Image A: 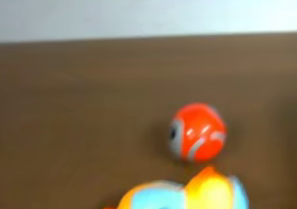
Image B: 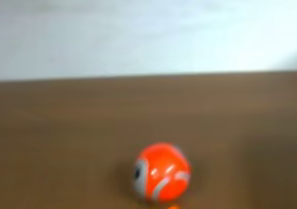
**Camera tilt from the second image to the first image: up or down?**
down

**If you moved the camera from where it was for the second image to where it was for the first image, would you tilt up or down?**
down

